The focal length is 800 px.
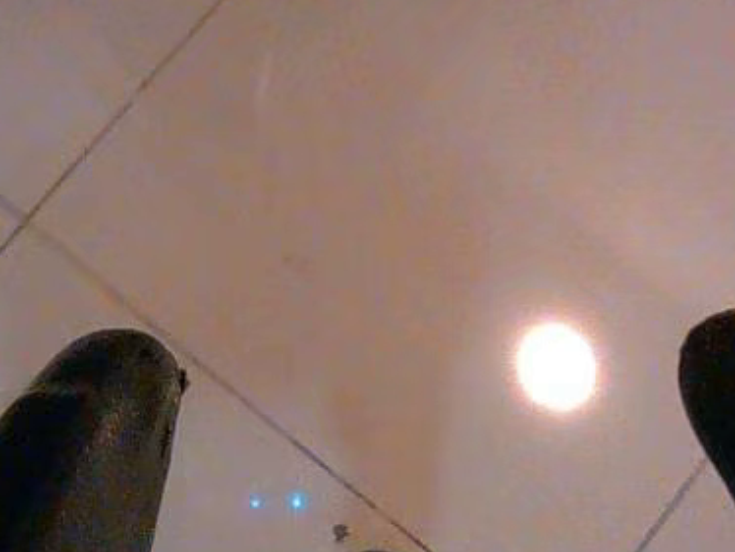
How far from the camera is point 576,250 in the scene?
2.200 ft

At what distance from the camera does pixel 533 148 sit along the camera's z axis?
68.2 centimetres

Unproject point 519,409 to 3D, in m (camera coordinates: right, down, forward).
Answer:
(0.125, 0.110, 0.649)

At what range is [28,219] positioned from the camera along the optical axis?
66.1 cm

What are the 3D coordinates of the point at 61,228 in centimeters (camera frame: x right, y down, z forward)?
(-25.2, -3.9, 66.1)

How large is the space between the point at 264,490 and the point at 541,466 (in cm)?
22.6

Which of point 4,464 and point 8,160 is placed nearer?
point 4,464

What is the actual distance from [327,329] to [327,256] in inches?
2.37

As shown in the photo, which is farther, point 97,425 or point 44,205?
point 44,205

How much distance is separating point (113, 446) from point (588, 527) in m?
0.63

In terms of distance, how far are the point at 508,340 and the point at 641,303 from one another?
0.388 feet

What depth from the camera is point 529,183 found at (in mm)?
677

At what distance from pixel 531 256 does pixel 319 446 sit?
0.775 feet

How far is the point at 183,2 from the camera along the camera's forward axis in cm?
69.2

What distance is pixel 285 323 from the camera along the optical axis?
0.65 meters

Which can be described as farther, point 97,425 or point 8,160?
point 8,160

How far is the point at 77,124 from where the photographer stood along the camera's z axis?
0.67m

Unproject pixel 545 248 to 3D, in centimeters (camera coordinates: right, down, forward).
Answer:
(14.9, -2.3, 67.0)

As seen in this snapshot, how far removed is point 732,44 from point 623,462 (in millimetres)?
377

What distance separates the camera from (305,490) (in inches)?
25.13

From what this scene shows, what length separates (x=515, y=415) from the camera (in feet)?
2.13
